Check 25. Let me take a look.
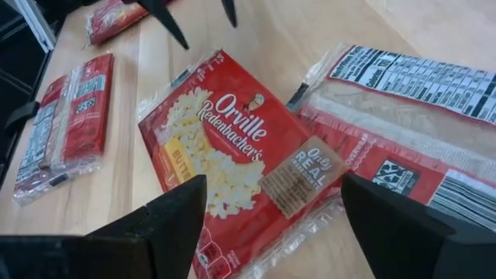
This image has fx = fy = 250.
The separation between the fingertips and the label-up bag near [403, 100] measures 0.094 m.
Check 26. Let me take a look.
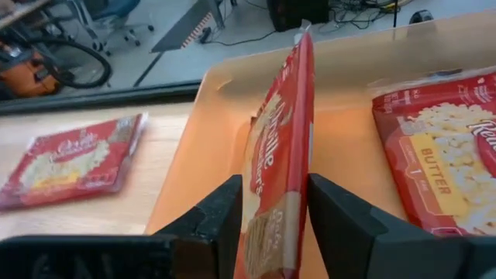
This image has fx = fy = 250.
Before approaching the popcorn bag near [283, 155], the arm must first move 0.005 m to the right and 0.011 m up.
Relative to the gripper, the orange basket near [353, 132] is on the right.
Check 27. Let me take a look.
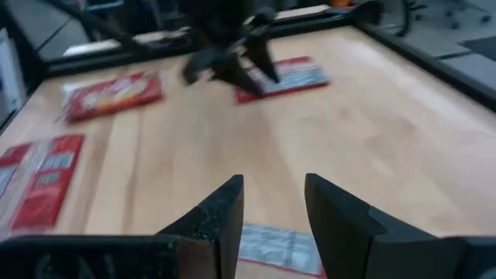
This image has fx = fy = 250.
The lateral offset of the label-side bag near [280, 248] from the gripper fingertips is 0.017 m to the right.
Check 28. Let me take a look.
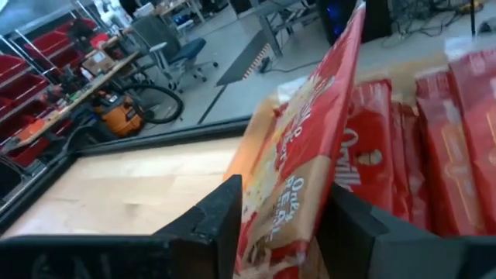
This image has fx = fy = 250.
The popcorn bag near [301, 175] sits 0.026 m from the gripper's fingertips.
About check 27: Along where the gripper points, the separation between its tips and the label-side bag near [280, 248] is 0.078 m.
